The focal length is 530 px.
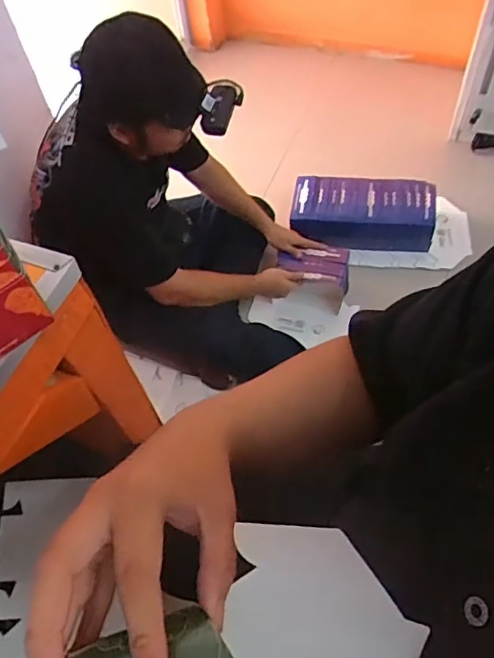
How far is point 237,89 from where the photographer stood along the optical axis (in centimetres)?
98.2

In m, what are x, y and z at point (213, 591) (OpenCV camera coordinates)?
(-0.015, 0.120, 0.242)

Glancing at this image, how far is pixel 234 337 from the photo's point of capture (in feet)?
4.264

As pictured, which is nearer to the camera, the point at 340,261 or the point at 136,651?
the point at 136,651

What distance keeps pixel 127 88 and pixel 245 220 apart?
49.7 cm

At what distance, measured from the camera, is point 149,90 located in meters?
0.960

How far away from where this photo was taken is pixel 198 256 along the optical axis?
1.345 m

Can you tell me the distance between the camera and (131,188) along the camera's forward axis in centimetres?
118.6

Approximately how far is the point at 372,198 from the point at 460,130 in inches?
14.52

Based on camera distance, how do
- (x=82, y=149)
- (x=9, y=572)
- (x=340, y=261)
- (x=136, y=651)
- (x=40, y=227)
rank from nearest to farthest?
(x=136, y=651) → (x=9, y=572) → (x=82, y=149) → (x=40, y=227) → (x=340, y=261)

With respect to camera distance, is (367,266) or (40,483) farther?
(367,266)

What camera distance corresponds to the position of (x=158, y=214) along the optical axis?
124.6 cm

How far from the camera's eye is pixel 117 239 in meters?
1.244

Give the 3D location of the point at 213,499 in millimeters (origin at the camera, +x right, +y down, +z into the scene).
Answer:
(-17, 85, 262)

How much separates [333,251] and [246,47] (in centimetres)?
102.5

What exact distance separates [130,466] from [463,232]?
4.696 ft

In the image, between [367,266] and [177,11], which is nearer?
[367,266]

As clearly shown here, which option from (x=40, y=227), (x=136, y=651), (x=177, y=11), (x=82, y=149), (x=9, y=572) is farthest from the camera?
(x=177, y=11)

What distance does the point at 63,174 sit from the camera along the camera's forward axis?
1115 mm

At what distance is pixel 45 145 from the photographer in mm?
1162

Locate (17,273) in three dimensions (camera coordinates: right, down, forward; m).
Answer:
(-0.155, -0.037, 0.357)

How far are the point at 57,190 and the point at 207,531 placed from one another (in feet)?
3.410

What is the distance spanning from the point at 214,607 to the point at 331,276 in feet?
3.806
